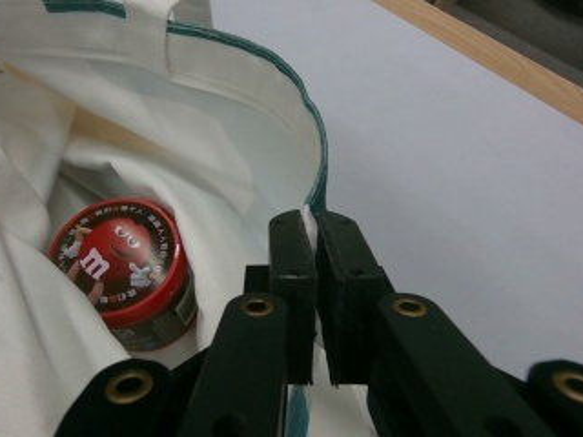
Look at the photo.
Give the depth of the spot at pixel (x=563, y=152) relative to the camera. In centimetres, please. About 34.1 centimetres
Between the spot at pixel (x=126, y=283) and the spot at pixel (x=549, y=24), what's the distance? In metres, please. About 1.774 metres
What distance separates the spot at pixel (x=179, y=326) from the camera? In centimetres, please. About 22.2 centimetres
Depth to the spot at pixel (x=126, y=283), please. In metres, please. About 0.179 metres
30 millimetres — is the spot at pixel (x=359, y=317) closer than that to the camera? No
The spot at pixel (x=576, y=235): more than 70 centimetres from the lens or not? No
